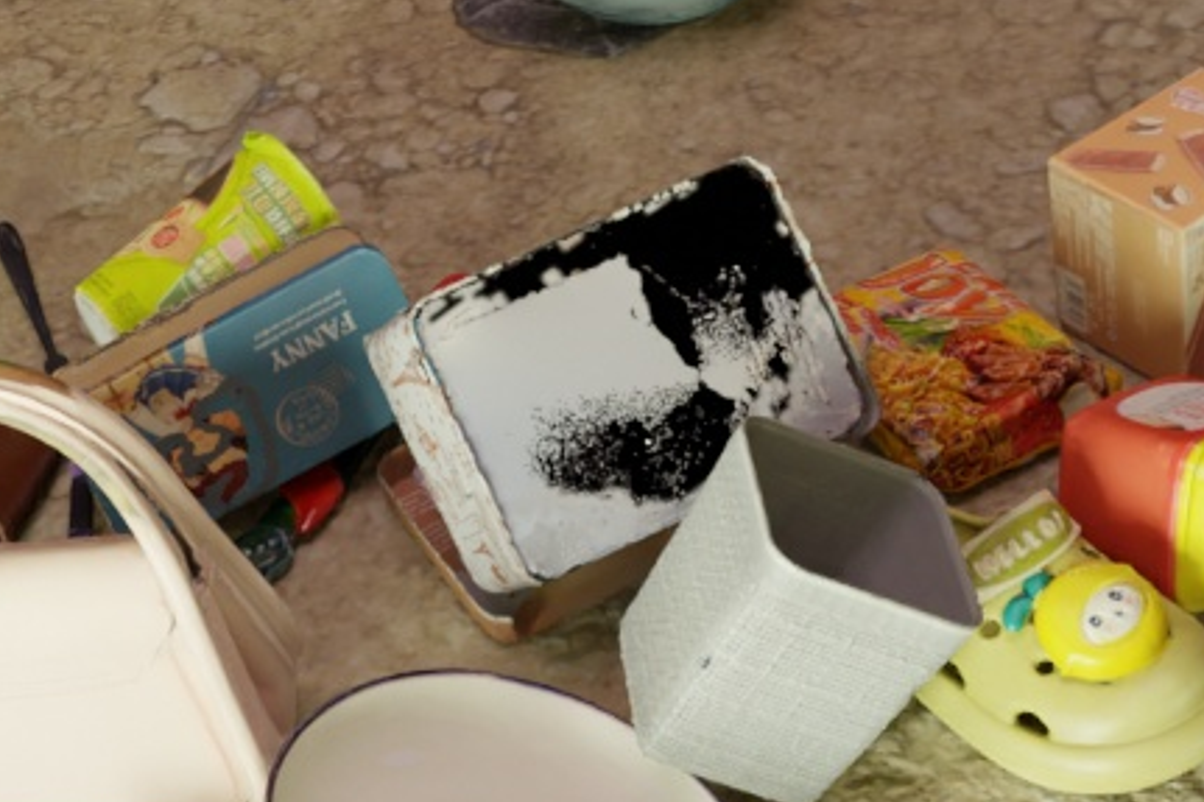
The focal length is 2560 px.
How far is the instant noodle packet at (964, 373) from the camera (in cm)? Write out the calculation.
Endpoints: (838, 292), (1056, 449)
Physical size ≈ 11.9 cm
Size in pixels = √((1056 - 838)² + (449 - 292)²) = 269 px
Distance = focal length × physical size / size in pixels = 2560 × 11.9 / 269 = 113.2 cm
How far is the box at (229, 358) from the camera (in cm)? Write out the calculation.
Endpoints: (110, 410), (391, 264)
Physical size ≈ 14.6 cm
Size in pixels = √((391 - 110)² + (410 - 264)²) = 317 px
Distance = focal length × physical size / size in pixels = 2560 × 14.6 / 317 = 117.9 cm
